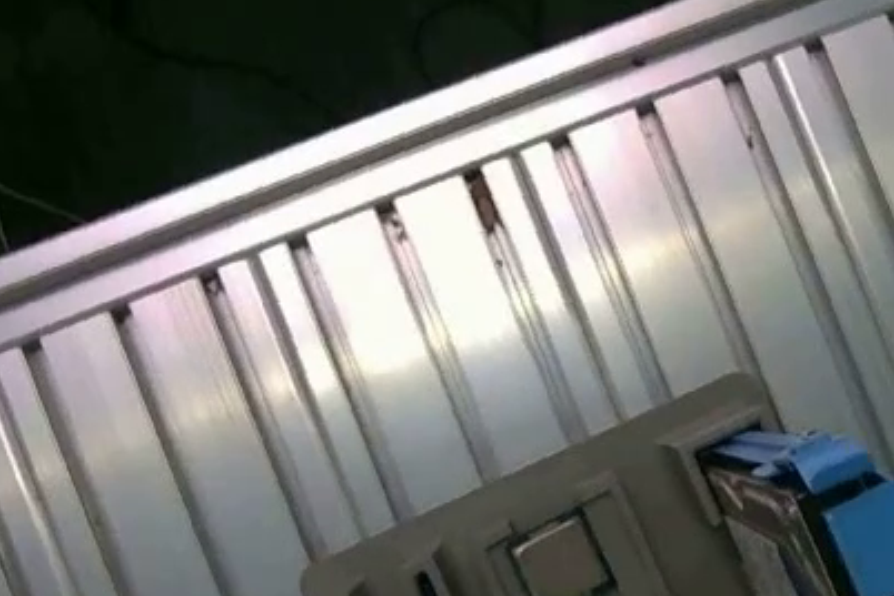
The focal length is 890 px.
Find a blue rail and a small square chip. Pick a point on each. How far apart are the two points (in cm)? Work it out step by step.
Blue rail: pixel (868, 525), depth ≈ 21.8 cm
Small square chip: pixel (552, 563), depth ≈ 35.6 cm
Offset in the image plane ≈ 9.0 cm
Depth offset = 35.6 - 21.8 = 13.8 cm
Straight-line distance = sqrt(offset in the image plane^2 + depth offset^2) = sqrt(9.0^2 + 13.8^2) = 16.5 cm
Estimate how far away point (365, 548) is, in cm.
36.2
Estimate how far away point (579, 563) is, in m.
0.358
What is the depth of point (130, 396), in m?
0.369
